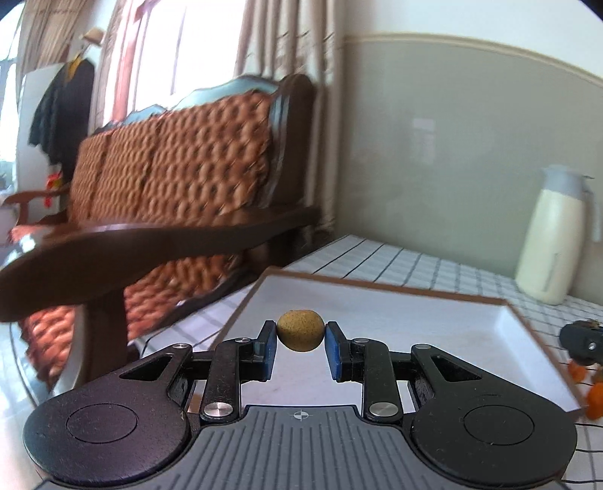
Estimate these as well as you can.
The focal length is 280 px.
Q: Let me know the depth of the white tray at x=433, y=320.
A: 32.7 cm.
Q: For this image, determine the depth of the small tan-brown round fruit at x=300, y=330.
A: 13.0 cm.
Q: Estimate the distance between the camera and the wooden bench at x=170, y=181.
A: 73.5 cm.
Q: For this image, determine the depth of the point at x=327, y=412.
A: 6.0 cm.
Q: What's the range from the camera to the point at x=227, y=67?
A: 91.2 cm.
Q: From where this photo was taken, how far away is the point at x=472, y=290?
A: 45.1 cm.
